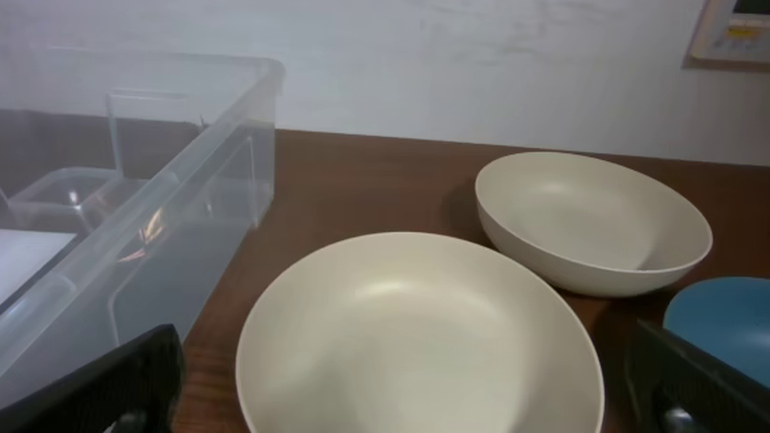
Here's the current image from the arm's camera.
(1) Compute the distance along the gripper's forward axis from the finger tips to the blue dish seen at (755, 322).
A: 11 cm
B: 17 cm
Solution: B
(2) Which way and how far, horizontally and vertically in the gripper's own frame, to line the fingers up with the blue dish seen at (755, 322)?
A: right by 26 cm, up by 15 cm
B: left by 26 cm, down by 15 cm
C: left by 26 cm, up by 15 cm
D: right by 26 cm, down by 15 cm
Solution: D
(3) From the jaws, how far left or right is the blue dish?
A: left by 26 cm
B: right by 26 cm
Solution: B
